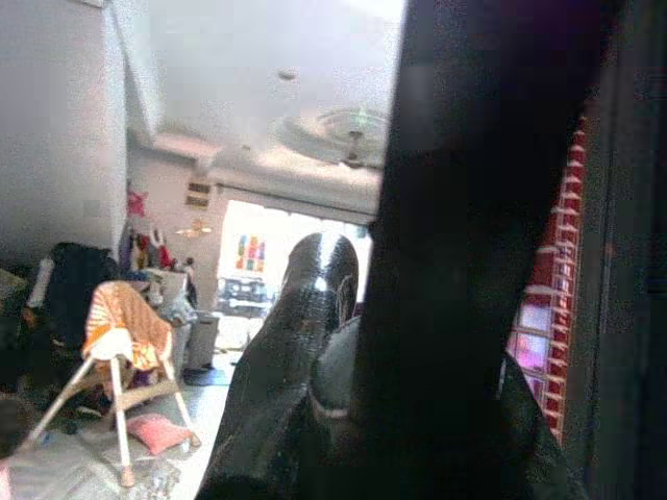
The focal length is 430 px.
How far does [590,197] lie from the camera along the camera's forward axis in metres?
0.523

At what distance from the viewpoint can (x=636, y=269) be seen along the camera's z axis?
499 millimetres

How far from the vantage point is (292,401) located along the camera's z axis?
0.069 metres

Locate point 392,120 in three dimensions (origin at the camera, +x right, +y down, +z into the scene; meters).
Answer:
(0.007, -0.016, 0.052)

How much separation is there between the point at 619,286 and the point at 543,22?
0.562 meters

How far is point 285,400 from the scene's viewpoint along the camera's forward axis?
6.8 cm

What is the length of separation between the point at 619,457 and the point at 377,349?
1.929 feet

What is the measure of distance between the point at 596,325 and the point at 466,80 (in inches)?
21.77

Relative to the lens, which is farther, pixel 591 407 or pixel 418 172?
pixel 591 407

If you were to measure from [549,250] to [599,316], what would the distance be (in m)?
0.096

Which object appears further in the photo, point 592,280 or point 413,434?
point 592,280

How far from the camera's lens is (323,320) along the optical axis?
75 millimetres

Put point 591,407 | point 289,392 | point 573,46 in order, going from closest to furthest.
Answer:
point 573,46 < point 289,392 < point 591,407

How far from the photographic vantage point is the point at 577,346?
49.8cm

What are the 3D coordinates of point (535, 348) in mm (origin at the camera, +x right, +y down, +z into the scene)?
(255, 128, 532)

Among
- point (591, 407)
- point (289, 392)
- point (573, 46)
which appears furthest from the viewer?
point (591, 407)

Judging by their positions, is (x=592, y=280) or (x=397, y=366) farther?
(x=592, y=280)

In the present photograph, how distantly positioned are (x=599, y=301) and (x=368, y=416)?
0.543m

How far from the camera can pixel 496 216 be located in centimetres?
5.0

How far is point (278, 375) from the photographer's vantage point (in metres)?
0.069

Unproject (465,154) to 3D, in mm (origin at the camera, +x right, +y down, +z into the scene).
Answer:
(15, -11, 48)

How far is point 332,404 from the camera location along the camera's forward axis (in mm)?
65

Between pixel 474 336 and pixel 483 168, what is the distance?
0.87 inches
